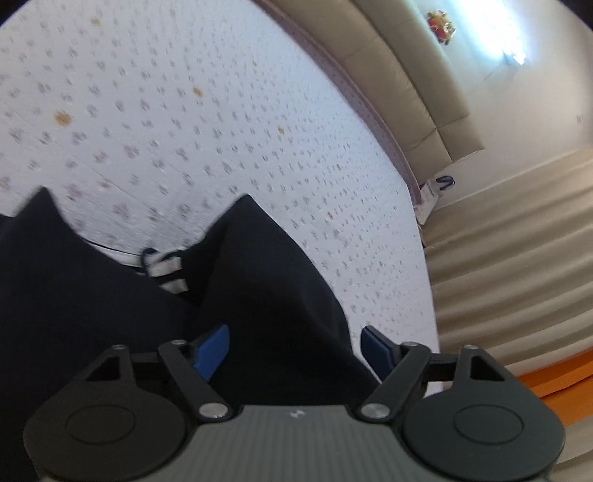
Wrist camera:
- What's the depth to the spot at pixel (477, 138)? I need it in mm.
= 1283
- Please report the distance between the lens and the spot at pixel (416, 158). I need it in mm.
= 1443
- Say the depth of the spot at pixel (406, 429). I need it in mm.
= 50
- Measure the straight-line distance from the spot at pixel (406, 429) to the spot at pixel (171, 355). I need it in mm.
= 77
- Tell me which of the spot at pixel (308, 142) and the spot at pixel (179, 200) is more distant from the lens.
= spot at pixel (308, 142)
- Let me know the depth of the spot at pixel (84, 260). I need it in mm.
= 149
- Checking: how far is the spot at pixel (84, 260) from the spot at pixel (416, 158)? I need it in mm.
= 1672
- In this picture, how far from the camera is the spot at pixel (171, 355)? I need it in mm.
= 85
